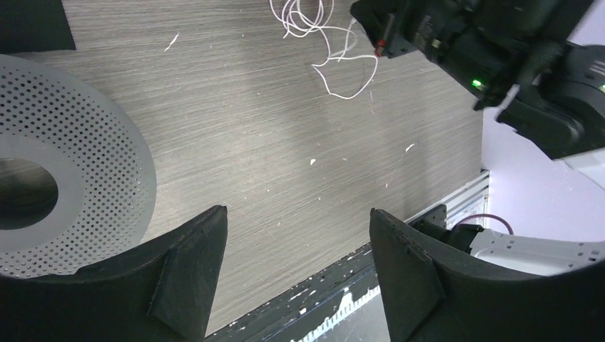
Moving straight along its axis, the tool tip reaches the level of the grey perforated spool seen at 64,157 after 8.1 cm.
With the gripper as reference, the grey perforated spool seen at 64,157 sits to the left.
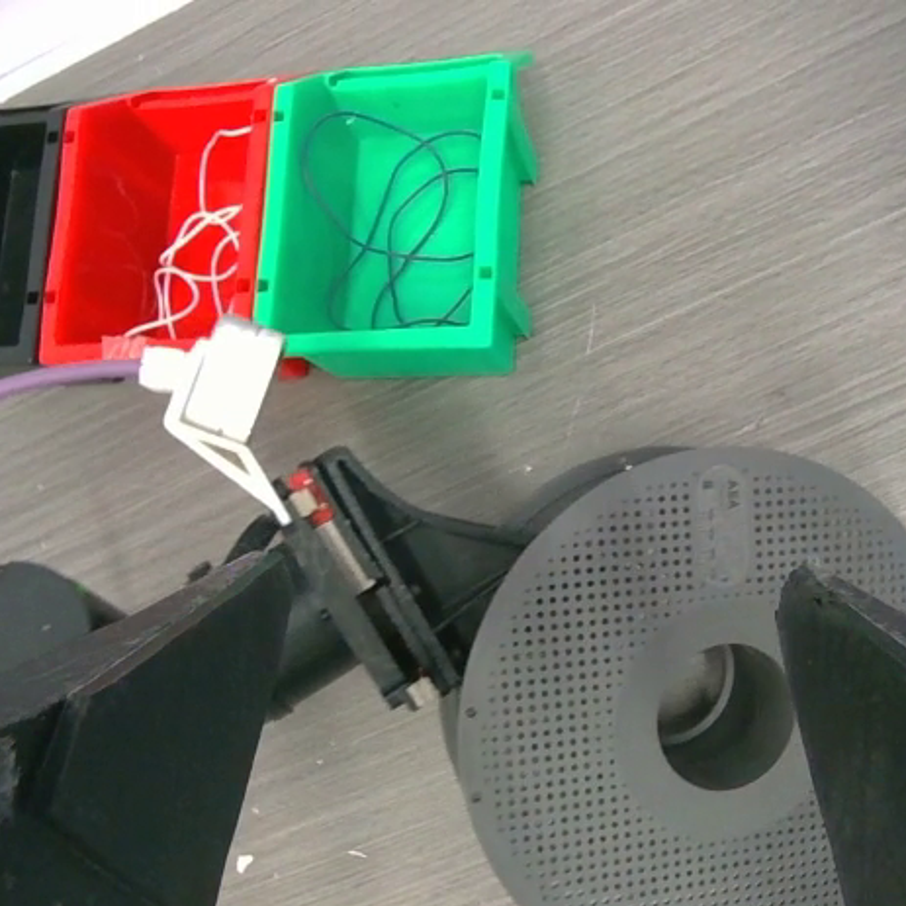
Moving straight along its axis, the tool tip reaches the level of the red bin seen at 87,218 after 31.6 cm.
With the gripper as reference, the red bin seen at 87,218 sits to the left.
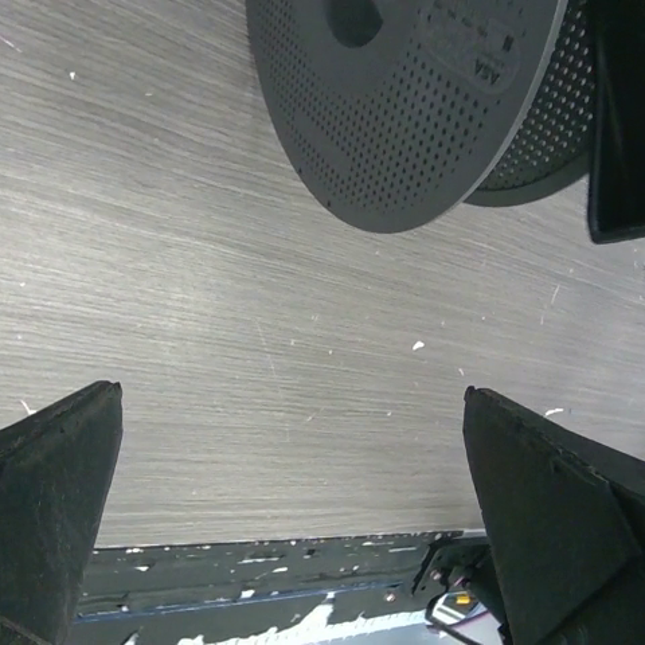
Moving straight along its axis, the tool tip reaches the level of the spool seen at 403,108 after 11.1 cm.
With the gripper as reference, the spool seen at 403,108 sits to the right.
